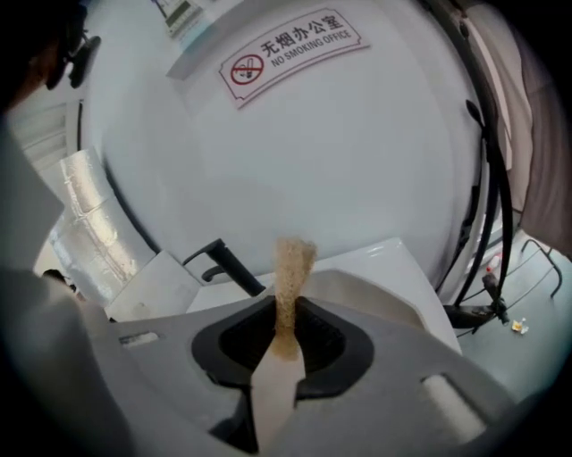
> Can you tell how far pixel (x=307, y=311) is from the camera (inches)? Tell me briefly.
Roughly 3.2 inches from the viewpoint.
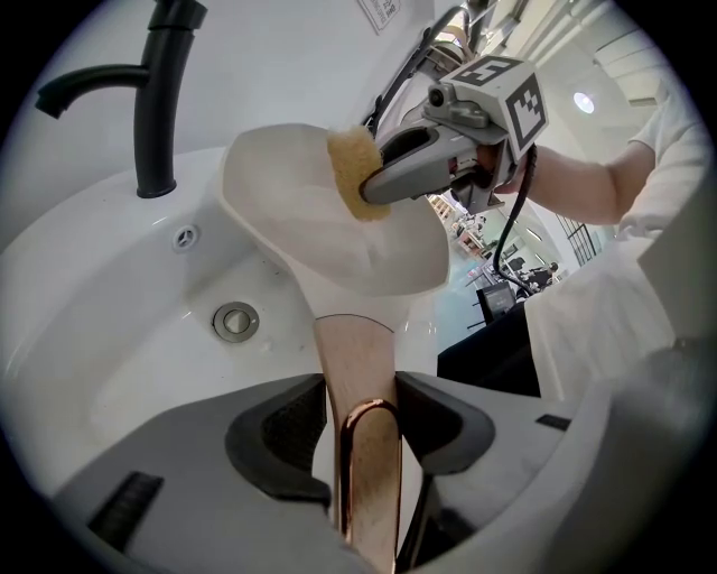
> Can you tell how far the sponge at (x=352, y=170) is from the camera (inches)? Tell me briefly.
Roughly 4.8 inches from the viewpoint.
